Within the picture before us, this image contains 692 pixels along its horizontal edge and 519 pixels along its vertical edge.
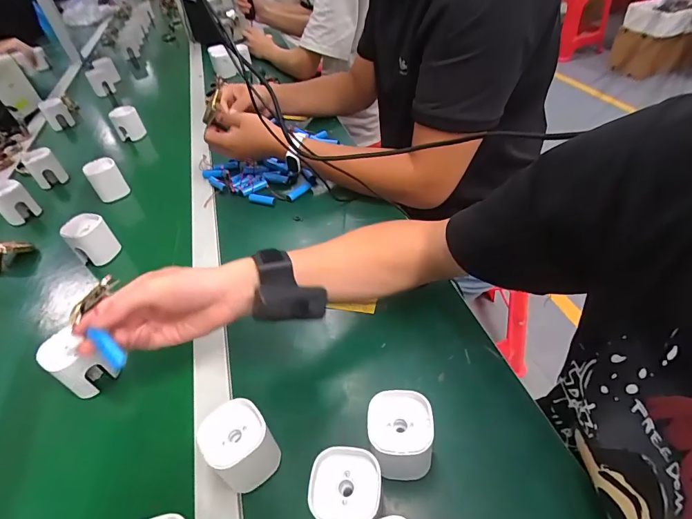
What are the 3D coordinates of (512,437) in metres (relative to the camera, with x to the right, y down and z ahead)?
(0.160, 0.171, 0.377)

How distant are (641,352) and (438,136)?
0.41 meters

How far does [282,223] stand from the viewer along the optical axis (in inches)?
26.49

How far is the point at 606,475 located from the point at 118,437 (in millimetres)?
476

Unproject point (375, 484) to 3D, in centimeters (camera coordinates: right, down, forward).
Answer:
(2.3, 17.6, 30.7)

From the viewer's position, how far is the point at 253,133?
69.2cm

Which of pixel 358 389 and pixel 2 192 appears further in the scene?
pixel 2 192

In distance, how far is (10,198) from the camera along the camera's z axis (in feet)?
2.44

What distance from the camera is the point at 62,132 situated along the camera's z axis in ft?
3.67

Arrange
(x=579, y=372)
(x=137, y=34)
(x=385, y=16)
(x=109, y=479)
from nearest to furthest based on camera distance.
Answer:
(x=579, y=372)
(x=109, y=479)
(x=385, y=16)
(x=137, y=34)

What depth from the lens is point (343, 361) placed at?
18.47 inches

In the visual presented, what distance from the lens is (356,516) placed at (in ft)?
0.96

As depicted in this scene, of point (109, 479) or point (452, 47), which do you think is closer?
point (109, 479)

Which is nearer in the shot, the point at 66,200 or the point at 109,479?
the point at 109,479

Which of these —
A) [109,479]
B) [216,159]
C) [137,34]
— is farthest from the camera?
[137,34]

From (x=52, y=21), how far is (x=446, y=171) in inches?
70.28

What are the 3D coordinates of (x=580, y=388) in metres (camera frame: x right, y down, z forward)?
(0.208, 0.115, 0.349)

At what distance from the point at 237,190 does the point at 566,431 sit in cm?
62.3

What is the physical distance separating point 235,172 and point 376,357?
1.716ft

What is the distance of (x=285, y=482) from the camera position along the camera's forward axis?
1.295 feet

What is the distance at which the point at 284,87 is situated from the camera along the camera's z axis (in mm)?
818

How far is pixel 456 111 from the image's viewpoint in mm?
544

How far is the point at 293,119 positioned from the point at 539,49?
21.58 inches
